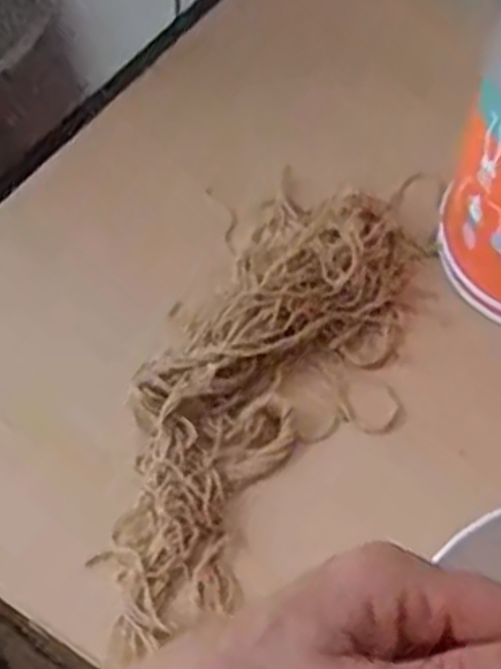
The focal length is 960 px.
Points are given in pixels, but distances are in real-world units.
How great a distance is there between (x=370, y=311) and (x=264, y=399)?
3.72 inches

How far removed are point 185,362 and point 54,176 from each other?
0.219 m

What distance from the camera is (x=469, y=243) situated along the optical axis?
1.927 feet

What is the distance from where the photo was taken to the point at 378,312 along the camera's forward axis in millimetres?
611

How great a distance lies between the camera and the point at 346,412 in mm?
569

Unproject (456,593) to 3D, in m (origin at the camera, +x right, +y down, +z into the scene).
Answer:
(0.063, 0.079, 0.284)

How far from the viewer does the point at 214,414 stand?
1.862ft

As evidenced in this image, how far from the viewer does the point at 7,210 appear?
27.85 inches

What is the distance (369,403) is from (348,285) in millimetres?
83

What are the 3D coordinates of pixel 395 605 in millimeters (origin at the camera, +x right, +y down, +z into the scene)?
(43, 81, 279)

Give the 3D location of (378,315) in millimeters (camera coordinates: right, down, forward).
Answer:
(83, -12, 611)

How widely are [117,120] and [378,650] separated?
57.0cm

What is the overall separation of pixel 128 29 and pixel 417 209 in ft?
1.736

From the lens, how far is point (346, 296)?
23.75 inches

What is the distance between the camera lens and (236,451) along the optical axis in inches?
22.15

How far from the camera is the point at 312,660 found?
0.268m

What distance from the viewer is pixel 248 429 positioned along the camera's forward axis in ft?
1.846
